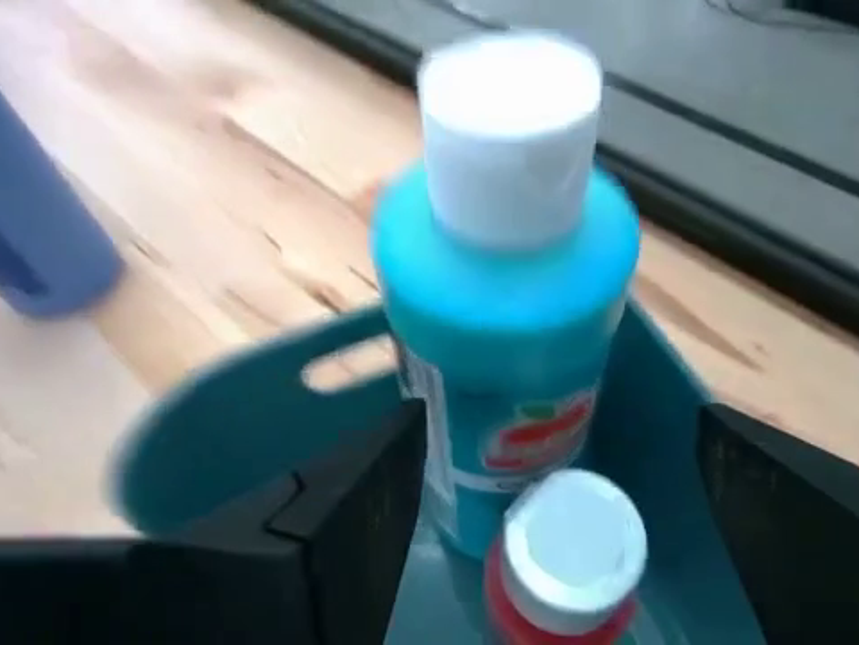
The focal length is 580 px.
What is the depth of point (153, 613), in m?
0.04
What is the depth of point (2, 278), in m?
0.24
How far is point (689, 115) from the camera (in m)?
1.75
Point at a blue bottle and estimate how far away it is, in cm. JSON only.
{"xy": [507, 233], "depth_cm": 8.9}
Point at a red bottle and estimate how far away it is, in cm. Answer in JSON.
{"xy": [568, 552], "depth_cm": 10.7}
